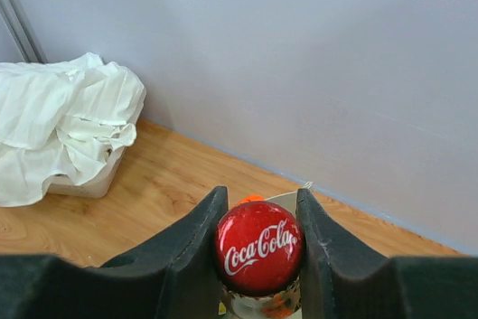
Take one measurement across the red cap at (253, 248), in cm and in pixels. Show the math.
Actual size ≈ 2.1 cm
Endpoints: (216, 248), (303, 248)
Size in the image = 303 - 216 = 87 px
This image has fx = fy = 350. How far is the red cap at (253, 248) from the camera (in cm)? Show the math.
Depth = focal length · actual size / size in the image = 350 · 2.1 / 87 = 8.4 cm
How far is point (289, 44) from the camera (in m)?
0.520
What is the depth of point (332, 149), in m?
0.632
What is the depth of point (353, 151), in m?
0.614
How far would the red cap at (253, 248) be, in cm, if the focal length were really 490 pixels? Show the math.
Depth = focal length · actual size / size in the image = 490 · 2.1 / 87 = 11.8 cm
